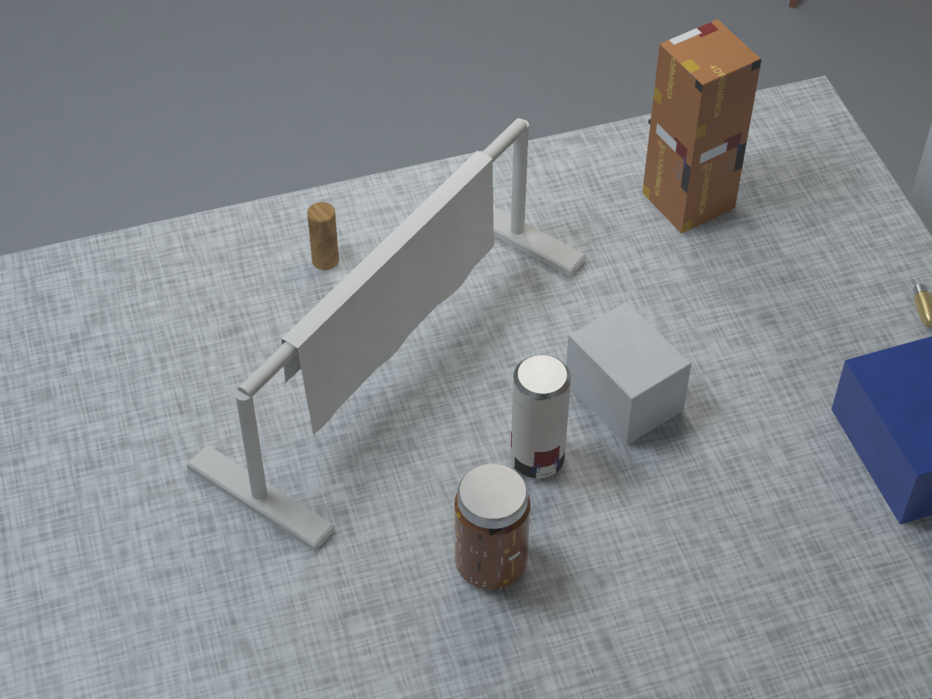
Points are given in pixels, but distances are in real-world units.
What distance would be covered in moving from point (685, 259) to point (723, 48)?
23.7 cm

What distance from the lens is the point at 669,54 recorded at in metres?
1.739

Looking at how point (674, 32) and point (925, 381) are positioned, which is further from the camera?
point (674, 32)

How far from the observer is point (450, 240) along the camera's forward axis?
5.575ft

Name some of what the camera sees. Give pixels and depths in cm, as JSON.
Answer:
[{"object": "box", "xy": [627, 373], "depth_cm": 165.4}, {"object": "jar", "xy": [492, 526], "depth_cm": 150.5}]

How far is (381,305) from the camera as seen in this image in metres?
1.640

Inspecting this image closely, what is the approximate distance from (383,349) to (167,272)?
29.7cm

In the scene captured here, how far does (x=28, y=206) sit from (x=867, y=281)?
5.528ft

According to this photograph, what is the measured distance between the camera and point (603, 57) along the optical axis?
3259mm

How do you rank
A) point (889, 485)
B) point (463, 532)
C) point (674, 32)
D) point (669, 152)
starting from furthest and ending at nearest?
point (674, 32), point (669, 152), point (889, 485), point (463, 532)

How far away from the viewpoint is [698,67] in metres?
1.722

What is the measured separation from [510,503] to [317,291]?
0.417 meters

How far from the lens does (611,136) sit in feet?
6.467

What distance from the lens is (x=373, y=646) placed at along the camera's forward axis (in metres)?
1.550

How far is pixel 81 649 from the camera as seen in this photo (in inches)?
60.92

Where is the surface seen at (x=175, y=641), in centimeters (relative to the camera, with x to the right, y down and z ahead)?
(-26.2, 26.4, 155.3)

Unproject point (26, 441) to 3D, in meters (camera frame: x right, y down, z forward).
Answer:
(-0.433, 0.091, 1.694)

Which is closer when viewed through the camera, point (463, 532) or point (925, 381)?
point (463, 532)
